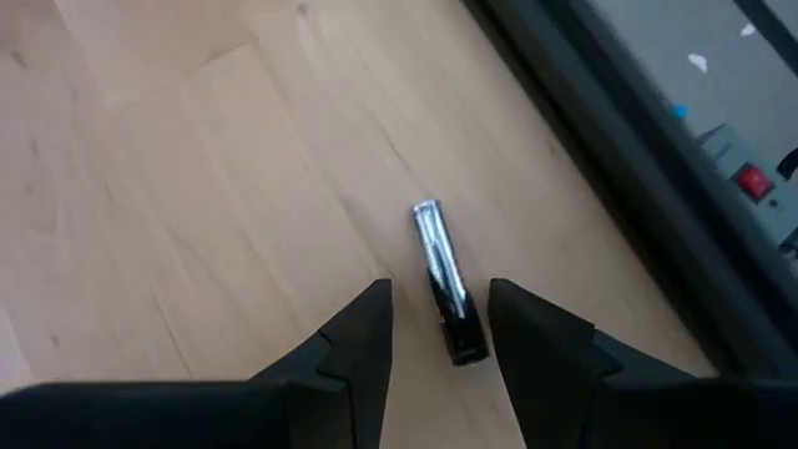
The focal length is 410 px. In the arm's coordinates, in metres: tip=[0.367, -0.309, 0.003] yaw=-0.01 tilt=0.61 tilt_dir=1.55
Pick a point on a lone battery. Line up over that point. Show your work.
Lone battery: at (445, 281)
Going straight down, the gripper lands at: (441, 294)
Offset right in the picture ≈ 0.001 m
Offset up in the picture ≈ 0.003 m
Picture right, in the arm's axes = (cos(yaw), sin(yaw)) = (cos(-0.01), sin(-0.01)) = (1.000, -0.010)
Picture up, in the arm's axes = (-sin(yaw), cos(yaw)) = (0.010, 1.000)
Move = offset right × picture right + offset up × picture up = 0.001 × (1.000, -0.010) + 0.003 × (0.010, 1.000) = (0.001, 0.003) m
Target = tip + move = (0.367, -0.309) + (0.001, 0.003) = (0.368, -0.306) m
Length of the move = √(0.001² + 0.003²) = 0.003 m
Lined up before moving (within 0.02 m)? 0.003 < 0.02, so yes
